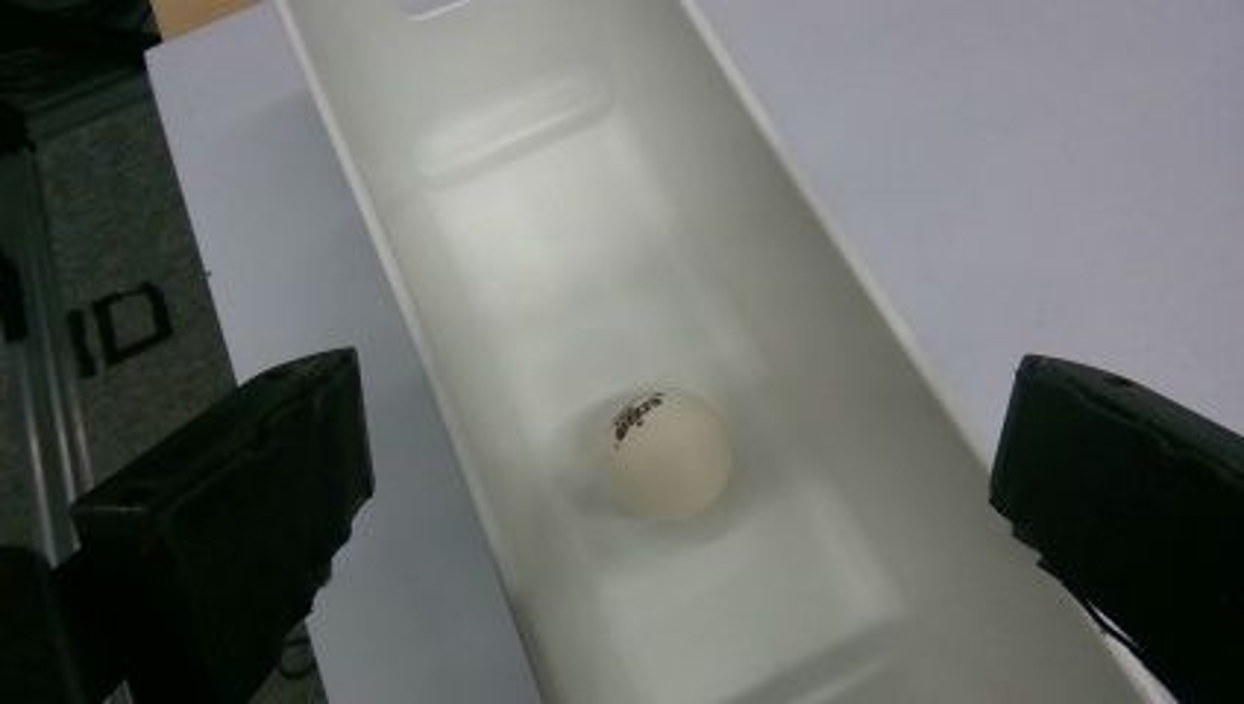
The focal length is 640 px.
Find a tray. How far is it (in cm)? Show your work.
Position in the image: (820, 265)
Opposite edges: (476, 505), (847, 263)
Apparent size = √((847 - 476)² + (505 - 263)²) = 443 px
Physical size ≈ 9.5 cm
Depth = focal length × physical size / apparent size = 640 × 9.5 / 443 = 13.7 cm
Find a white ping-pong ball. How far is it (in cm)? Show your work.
Position in the image: (670, 453)
Opposite edges: (668, 391), (668, 520)
Apparent size = 520 - 391 = 129 px
Physical size ≈ 3.8 cm
Depth = focal length × physical size / apparent size = 640 × 3.8 / 129 = 18.9 cm
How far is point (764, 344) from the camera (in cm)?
22.3
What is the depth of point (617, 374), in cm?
22.9
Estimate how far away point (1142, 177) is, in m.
0.238
